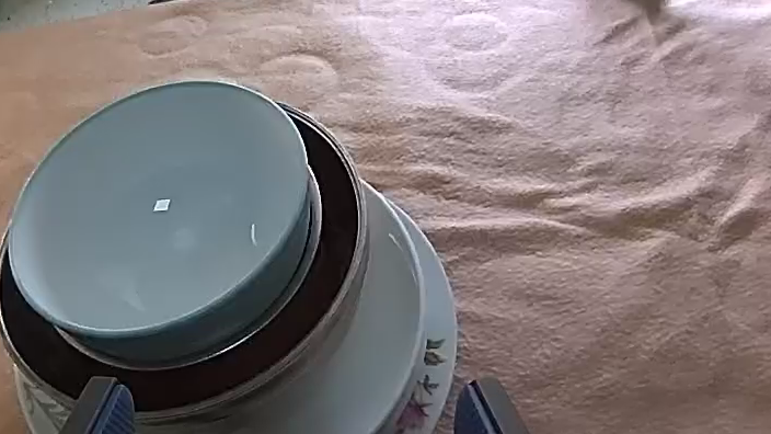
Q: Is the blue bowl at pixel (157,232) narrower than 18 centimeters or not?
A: Yep.
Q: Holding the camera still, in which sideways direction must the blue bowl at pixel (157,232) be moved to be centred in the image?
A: right
